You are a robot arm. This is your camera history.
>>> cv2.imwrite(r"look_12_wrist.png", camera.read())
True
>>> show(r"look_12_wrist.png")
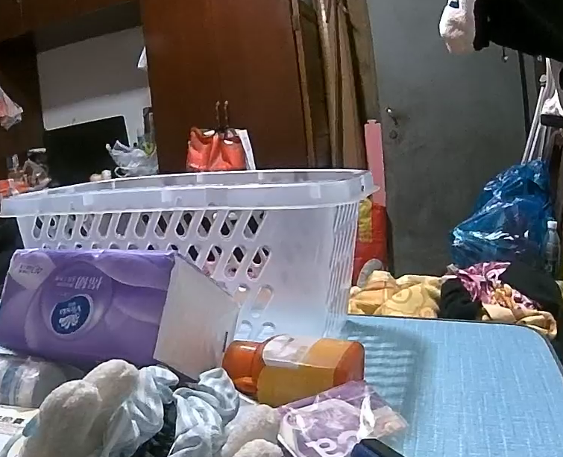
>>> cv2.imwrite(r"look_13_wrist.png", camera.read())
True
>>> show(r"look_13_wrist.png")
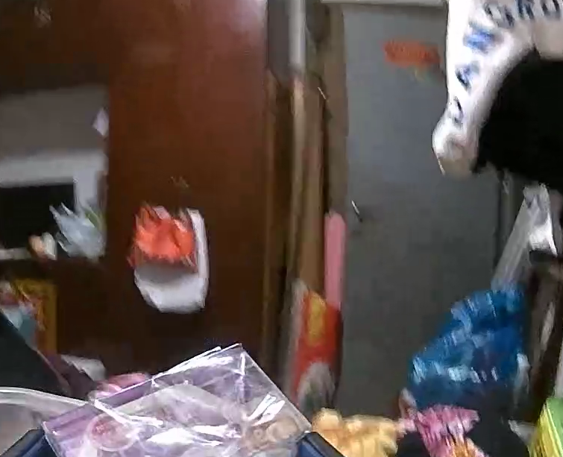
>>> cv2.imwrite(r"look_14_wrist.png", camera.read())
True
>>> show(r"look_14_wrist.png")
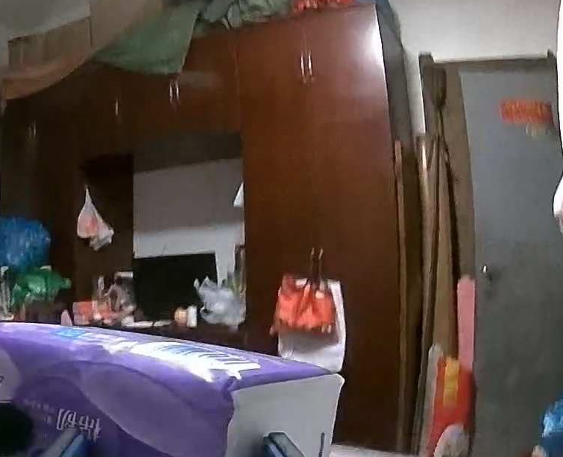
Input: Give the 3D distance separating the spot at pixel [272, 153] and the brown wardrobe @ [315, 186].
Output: 11.3 in.
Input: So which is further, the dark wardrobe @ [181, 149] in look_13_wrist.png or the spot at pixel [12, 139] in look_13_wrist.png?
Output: The spot at pixel [12, 139] in look_13_wrist.png.
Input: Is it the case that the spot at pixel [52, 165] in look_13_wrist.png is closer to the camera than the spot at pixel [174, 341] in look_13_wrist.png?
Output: No.
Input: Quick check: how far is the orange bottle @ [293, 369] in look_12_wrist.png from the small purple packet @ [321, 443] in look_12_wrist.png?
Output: 3.0 in.
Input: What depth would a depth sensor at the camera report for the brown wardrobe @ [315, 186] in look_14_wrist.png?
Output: 105.0 in.
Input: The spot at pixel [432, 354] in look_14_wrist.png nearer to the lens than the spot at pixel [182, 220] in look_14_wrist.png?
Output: Yes.
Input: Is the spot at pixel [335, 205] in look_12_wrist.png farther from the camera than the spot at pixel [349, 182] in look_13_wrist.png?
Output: No.
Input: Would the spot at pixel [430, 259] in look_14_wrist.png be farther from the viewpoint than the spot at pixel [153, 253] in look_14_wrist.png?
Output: No.
